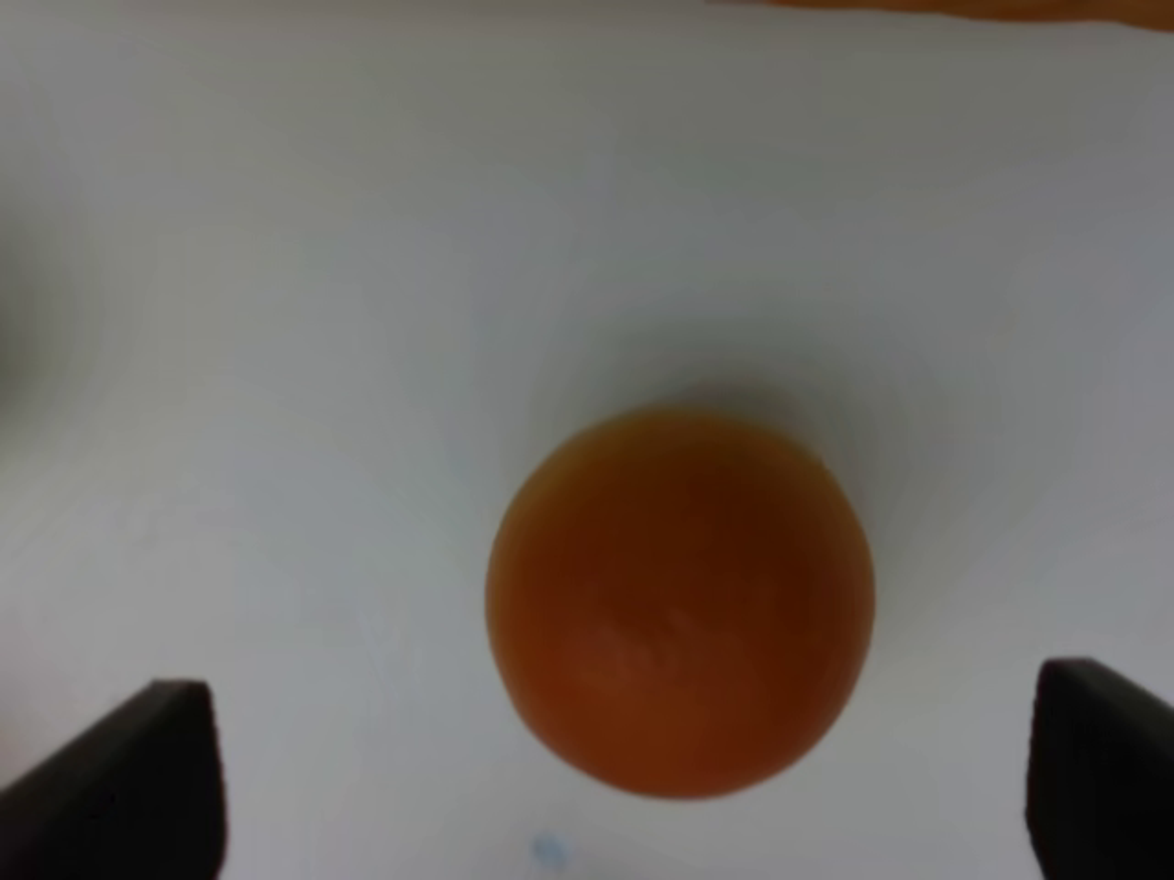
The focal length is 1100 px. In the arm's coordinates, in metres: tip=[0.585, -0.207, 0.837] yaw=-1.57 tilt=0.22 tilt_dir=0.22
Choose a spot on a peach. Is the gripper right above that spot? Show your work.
Peach: pixel (677, 594)
Going straight down, the gripper lands at: (631, 571)
Offset right in the image ≈ 0.008 m
Offset up in the image ≈ -0.003 m
Image right, in the arm's axes = (cos(yaw), sin(yaw)) = (cos(-1.57), sin(-1.57)) = (0.001, -1.000)
Image up, in the arm's axes = (-sin(yaw), cos(yaw)) = (1.000, 0.001)
Move = offset right × image right + offset up × image up = 0.008 × (0.001, -1.000) + (-0.003) × (1.000, 0.001) = (-0.003, -0.008) m
Goal = tip + move = (0.585, -0.207) + (-0.003, -0.008) = (0.582, -0.215) m
Distance to move = √((-0.003)² + (-0.008)²) = 0.009 m
Lined up (within 0.02 m)? 0.009 < 0.02, so yes
